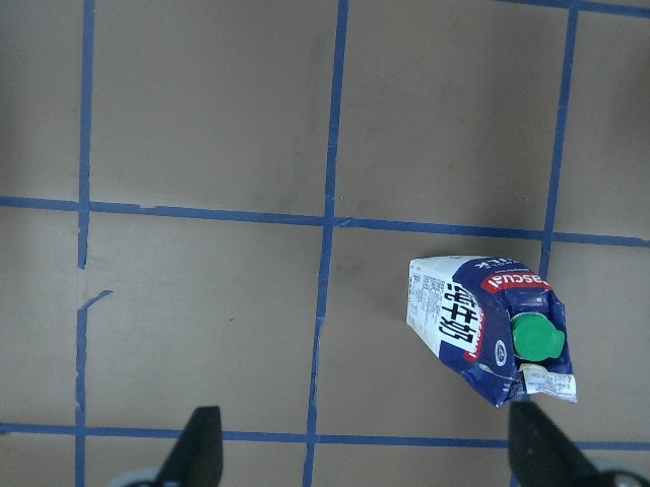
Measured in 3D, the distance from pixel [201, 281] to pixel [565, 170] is 40.2 centimeters.
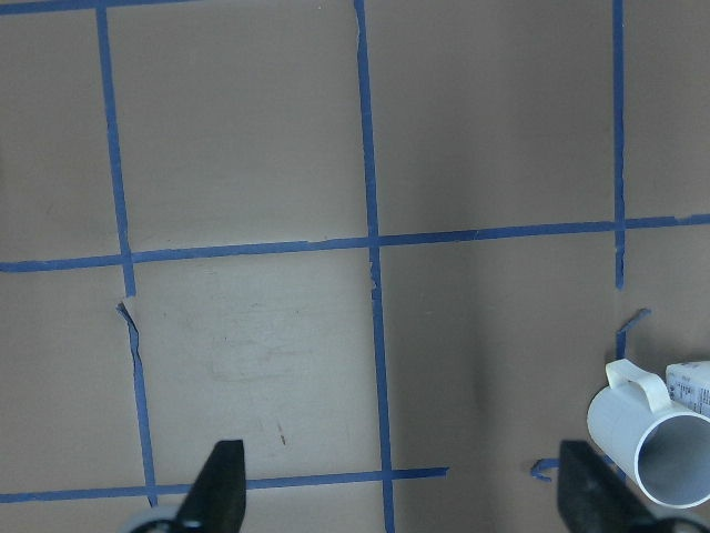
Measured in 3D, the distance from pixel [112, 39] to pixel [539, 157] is 41.8 centimeters.
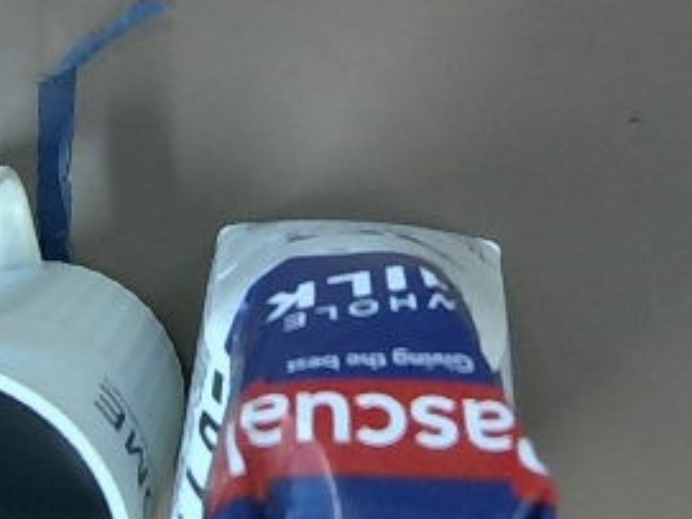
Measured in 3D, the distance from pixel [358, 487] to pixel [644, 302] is 16.5 centimeters.
